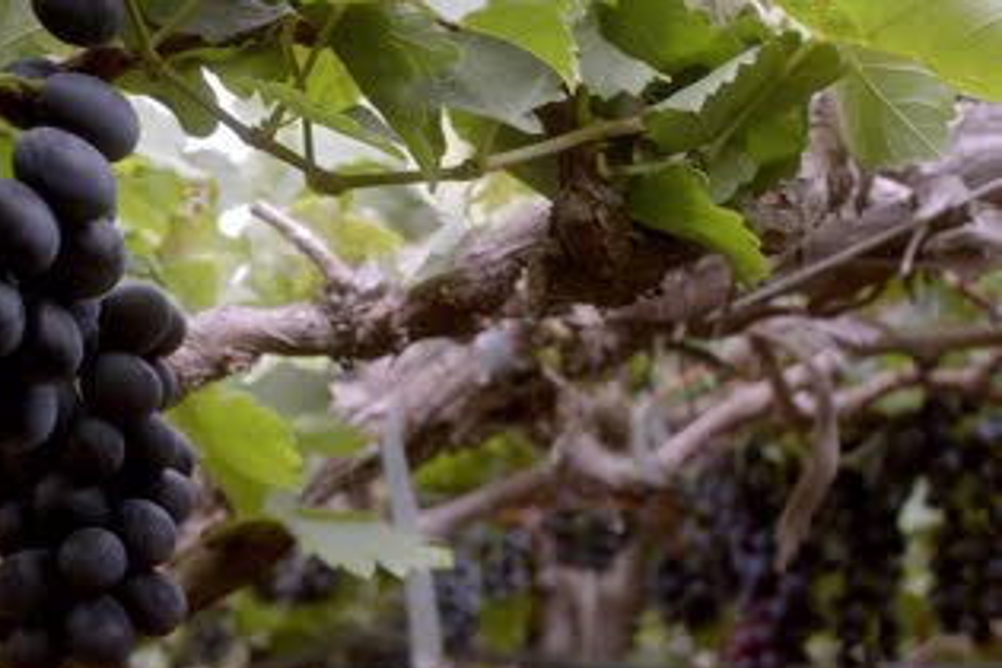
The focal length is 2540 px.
What's the depth of the green leaf seen at [742, 93] in this frame? Reply in plain English. Somewhere near 646 mm.
